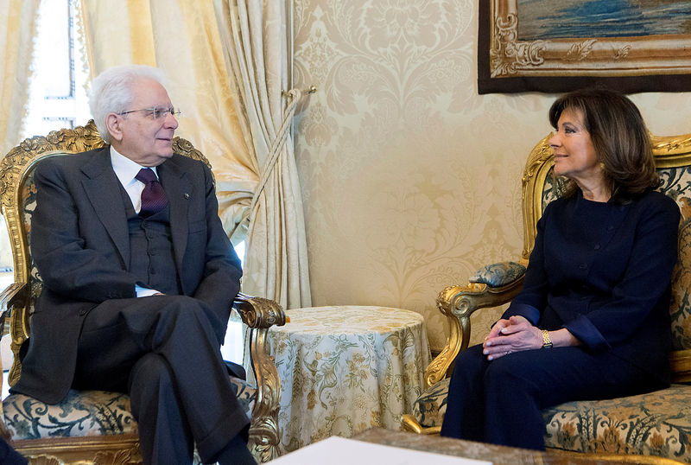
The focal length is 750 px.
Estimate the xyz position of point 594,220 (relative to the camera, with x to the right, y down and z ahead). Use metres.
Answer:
(0.81, -0.04, 2.41)

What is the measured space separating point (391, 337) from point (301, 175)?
1.31 m

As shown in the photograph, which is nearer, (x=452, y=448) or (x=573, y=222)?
(x=452, y=448)

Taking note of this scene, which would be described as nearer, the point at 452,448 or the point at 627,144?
the point at 452,448

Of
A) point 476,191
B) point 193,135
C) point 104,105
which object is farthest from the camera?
point 193,135

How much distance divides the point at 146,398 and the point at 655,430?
1.36 metres

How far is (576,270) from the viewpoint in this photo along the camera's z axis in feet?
7.77

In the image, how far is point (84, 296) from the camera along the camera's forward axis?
2.44 m

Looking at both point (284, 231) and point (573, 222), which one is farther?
point (284, 231)

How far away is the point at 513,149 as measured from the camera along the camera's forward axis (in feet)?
10.9

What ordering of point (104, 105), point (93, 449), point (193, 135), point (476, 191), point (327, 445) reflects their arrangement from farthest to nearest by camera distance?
point (193, 135) → point (476, 191) → point (104, 105) → point (93, 449) → point (327, 445)

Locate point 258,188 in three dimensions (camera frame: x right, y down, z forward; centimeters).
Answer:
(-45, -23, 389)

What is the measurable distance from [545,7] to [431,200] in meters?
1.00

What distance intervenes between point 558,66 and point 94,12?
2.55 metres

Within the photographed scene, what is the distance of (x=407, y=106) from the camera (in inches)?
142

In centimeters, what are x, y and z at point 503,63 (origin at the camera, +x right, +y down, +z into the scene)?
(70, -75, 329)

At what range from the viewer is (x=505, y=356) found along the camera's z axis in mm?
2145

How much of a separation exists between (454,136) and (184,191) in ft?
4.46

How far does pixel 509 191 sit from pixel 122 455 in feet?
6.59

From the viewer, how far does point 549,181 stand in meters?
2.80

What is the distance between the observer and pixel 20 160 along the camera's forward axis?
2.71 metres

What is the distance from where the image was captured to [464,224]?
3.50 meters

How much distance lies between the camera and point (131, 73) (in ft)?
9.20
